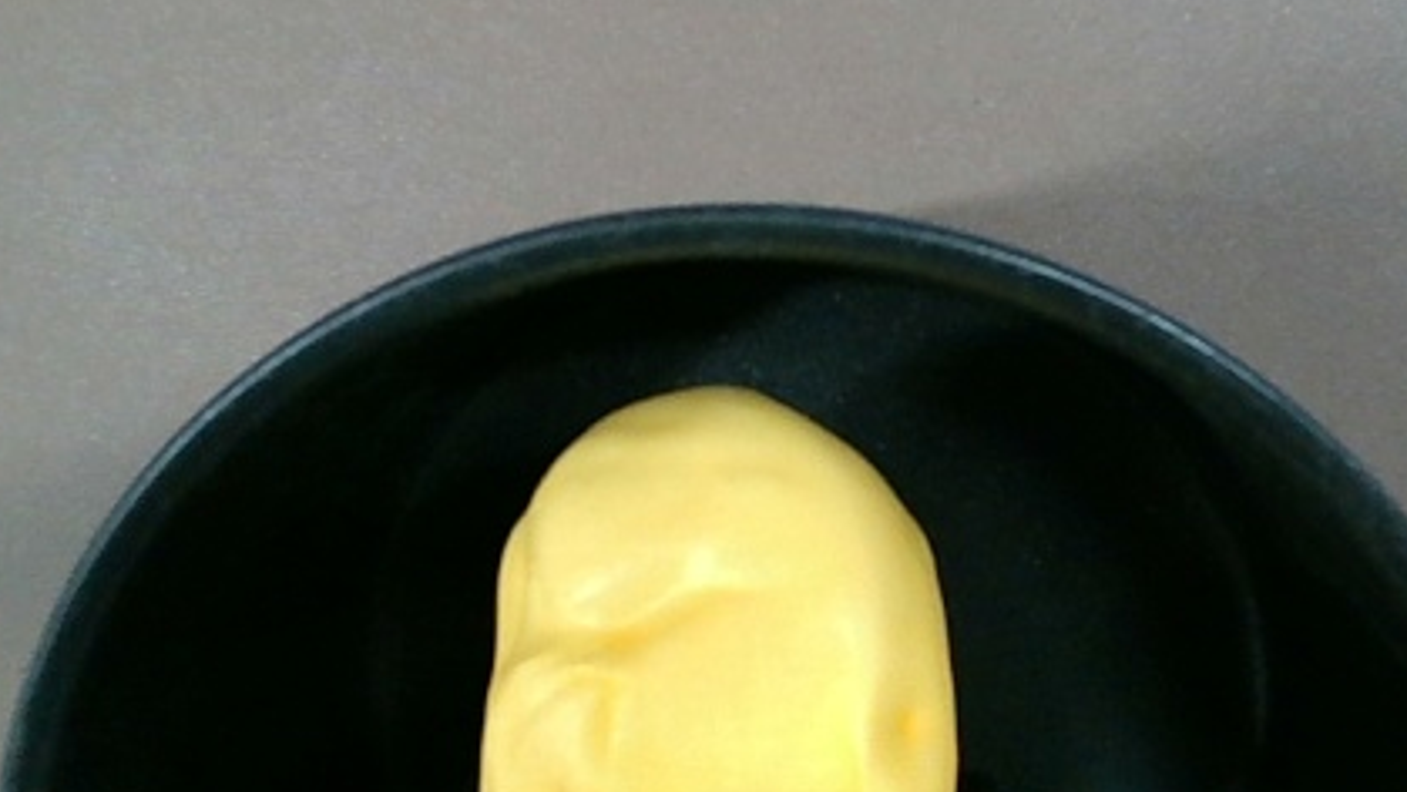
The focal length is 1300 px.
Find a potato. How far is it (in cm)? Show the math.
Location: (713, 622)
Opposite edges: (481, 773), (955, 773)
Apparent span = 955 − 481 = 474 px
Real span ≈ 4.4 cm
Depth = focal length × real span ÷ apparent span = 1300 × 4.4 ÷ 474 = 12.1 cm
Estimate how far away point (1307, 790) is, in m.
0.180
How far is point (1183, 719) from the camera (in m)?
0.196
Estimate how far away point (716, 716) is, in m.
0.116
